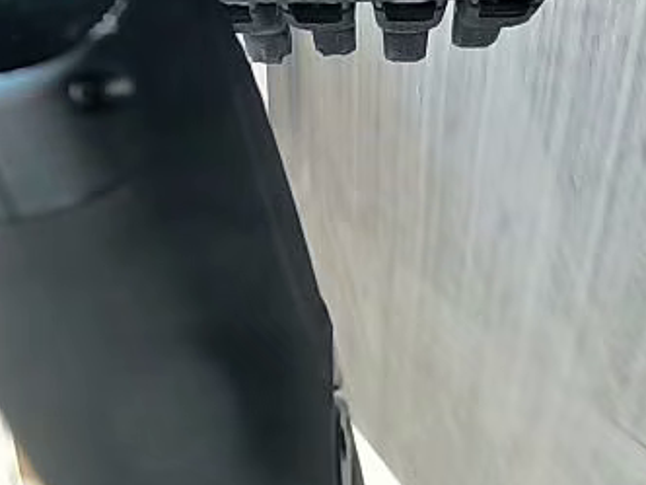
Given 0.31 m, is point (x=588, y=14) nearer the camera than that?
no

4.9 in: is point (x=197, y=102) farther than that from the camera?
no

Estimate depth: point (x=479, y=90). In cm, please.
96.9 cm

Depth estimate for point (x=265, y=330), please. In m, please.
0.061 m

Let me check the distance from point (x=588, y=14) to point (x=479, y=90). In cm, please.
24.3 cm

